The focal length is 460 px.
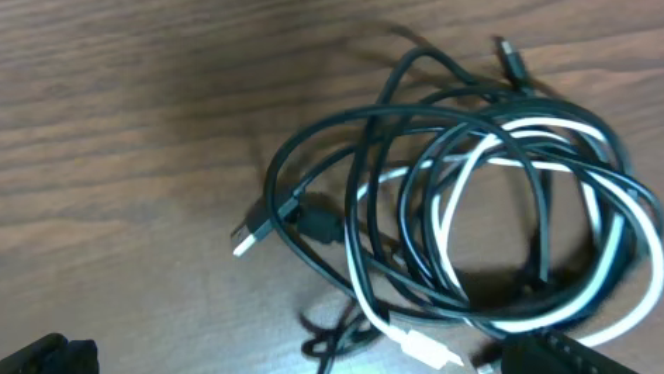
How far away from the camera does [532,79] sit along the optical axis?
243mm

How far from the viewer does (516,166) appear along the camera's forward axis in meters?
0.238

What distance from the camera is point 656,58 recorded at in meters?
0.249

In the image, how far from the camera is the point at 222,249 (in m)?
0.223

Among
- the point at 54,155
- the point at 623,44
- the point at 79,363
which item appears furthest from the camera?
the point at 623,44

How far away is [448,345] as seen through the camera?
8.96 inches

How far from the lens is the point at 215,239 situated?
22.3 cm

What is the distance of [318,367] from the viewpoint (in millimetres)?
221

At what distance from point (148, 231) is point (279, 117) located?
0.284ft

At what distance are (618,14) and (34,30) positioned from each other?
0.993 feet

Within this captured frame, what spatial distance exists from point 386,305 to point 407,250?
0.030 m

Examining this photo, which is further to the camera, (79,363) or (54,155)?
(54,155)

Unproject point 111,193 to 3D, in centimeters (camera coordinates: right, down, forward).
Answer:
(-11.0, 0.3, 22.1)

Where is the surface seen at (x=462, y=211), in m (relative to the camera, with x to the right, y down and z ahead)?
(0.065, 0.013, 0.234)

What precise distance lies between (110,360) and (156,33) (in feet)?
0.542

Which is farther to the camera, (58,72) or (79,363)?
(58,72)

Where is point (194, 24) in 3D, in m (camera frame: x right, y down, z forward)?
(-0.070, -0.083, 0.231)

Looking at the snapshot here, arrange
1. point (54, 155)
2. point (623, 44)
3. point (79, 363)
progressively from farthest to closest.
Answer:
point (623, 44) → point (54, 155) → point (79, 363)

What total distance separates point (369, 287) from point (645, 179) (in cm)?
15.6

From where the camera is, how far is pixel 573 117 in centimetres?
22.1

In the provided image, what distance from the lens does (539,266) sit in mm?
234

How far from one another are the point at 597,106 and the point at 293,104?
0.157m

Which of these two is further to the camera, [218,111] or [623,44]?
[623,44]
